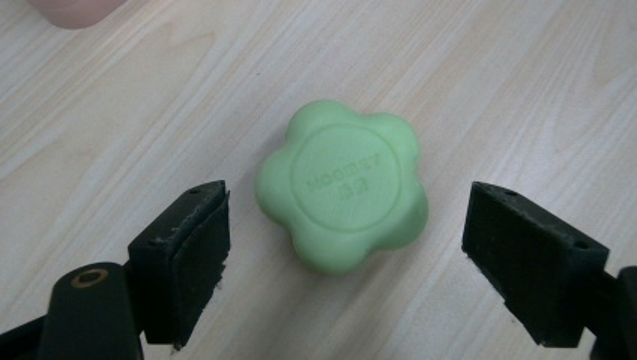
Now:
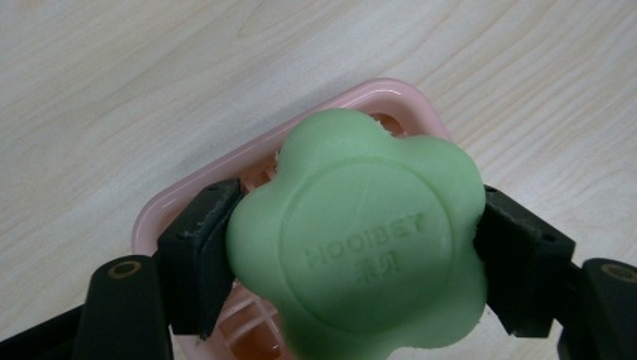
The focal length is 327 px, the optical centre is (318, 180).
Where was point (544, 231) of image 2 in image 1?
on the gripper
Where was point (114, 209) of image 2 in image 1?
out of view
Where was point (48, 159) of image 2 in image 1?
out of view
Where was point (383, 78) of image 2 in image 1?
out of view
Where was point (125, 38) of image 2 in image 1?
out of view
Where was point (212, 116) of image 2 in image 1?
out of view
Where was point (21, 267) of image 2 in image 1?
out of view
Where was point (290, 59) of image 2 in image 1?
out of view
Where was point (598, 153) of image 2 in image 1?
out of view
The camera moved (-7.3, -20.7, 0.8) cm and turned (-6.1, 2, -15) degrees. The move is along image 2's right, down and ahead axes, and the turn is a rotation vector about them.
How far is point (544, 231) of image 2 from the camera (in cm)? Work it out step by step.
In image 1: it moves with the camera, so can't triangulate
Depth by eye ≈ 7.0 cm
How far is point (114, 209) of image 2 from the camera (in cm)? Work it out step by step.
In image 1: out of view, so can't triangulate
Depth by eye ≈ 14.2 cm
